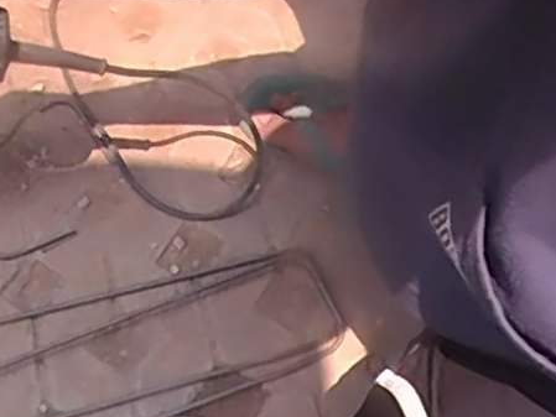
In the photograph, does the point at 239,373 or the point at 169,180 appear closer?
the point at 239,373

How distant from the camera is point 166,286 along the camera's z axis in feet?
2.370

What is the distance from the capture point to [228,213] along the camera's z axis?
2.499 ft

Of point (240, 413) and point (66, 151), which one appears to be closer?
point (240, 413)

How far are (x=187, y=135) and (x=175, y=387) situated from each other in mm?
266

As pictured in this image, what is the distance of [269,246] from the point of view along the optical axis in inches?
29.72

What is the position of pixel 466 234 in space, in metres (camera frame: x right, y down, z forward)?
(0.072, 0.010, 0.311)

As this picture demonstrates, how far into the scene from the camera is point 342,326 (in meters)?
0.714

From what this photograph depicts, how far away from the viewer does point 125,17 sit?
0.857 m

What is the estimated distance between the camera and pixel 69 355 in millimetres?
686

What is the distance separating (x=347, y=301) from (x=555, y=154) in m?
0.487

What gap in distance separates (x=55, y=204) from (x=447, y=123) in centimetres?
51.4

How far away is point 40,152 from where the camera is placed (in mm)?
784

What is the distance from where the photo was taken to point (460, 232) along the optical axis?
0.316 metres

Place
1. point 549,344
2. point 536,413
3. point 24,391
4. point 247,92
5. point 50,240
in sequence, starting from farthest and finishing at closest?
point 247,92
point 50,240
point 24,391
point 536,413
point 549,344

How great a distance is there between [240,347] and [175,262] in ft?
0.337

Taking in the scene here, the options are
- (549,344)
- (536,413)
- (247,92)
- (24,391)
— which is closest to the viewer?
(549,344)

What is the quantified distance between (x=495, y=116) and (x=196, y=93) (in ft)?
1.897

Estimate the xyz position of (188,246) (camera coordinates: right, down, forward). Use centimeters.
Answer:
(-8.5, 3.7, 74.4)

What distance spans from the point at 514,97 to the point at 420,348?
0.197 m

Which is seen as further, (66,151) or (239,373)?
(66,151)

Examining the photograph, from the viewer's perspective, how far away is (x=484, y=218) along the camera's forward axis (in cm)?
30.1

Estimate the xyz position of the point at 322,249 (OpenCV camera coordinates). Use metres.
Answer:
(0.042, 0.039, 0.757)
